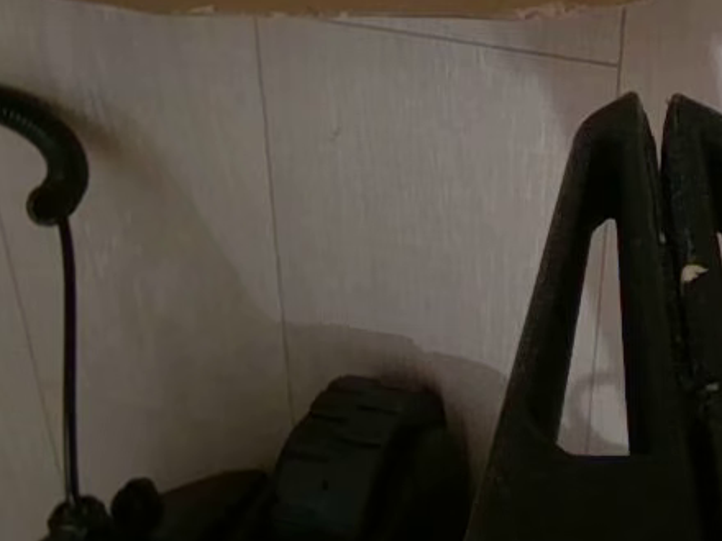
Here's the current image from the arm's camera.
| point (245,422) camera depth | 76.3 cm |
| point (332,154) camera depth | 62.5 cm |
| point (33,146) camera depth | 71.1 cm |
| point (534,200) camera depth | 58.0 cm |
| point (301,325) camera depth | 70.1 cm |
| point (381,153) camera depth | 61.0 cm |
